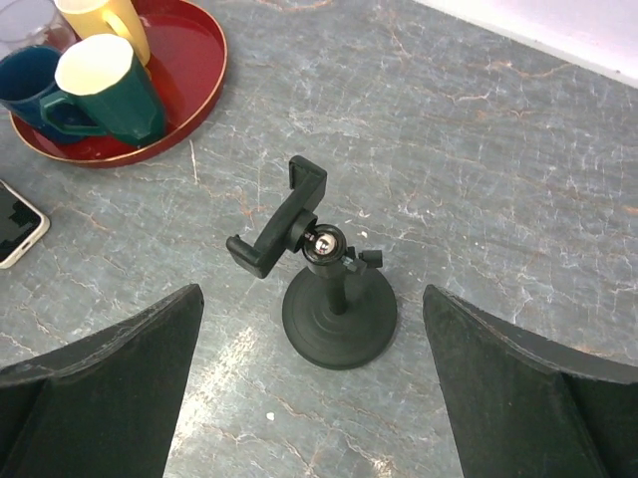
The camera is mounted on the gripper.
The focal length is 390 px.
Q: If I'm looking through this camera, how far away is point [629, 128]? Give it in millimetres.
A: 445 mm
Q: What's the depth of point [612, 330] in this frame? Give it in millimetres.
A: 360 mm
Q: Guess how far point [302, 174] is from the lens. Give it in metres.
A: 0.239 m
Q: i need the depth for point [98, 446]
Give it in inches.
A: 3.1 in
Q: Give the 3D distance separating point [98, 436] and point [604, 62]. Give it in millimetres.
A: 637 mm
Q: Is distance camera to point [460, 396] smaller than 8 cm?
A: No
